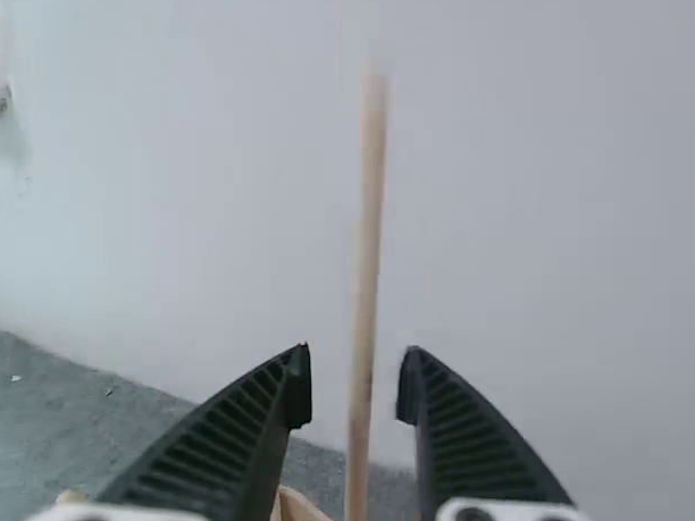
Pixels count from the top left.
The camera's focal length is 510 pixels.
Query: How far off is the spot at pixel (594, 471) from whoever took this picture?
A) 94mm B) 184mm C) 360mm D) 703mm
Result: C
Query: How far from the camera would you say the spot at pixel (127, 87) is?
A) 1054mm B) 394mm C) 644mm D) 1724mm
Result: B
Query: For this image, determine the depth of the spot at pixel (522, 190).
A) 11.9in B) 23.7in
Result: A
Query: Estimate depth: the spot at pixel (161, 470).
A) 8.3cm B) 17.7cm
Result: A
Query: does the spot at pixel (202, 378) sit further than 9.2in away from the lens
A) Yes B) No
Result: A
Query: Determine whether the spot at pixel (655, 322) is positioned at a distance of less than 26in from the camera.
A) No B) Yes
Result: B
